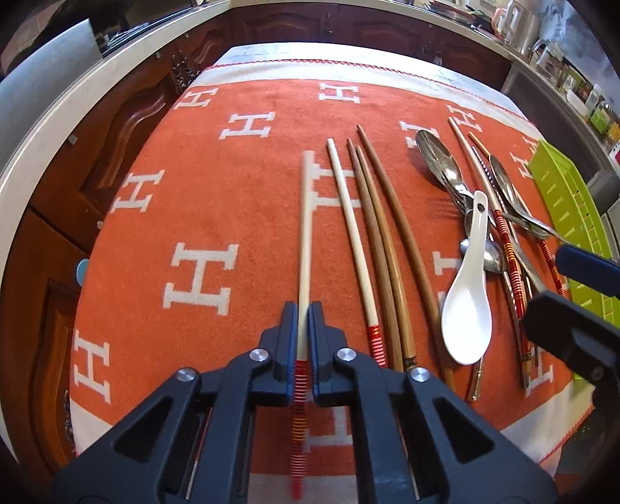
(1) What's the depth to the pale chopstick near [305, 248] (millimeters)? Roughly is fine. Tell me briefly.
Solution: Roughly 146mm.
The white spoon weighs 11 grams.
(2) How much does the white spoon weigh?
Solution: The white spoon weighs 11 grams.
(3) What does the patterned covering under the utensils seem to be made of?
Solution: Woven fabric
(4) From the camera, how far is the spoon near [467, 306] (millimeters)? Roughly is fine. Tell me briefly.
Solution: Depth: 120mm.
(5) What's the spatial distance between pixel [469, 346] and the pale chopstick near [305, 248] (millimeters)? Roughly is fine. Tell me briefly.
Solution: 118mm or so.
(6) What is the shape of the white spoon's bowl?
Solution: The bowl of the white spoon is a rounded oval.
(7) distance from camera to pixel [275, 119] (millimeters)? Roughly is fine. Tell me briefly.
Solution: Depth: 206mm.
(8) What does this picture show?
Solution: A black gripper is over an orange cloth laid out with chopsticks and spoons, with a green basket to the right and kitchen cabinets around it.
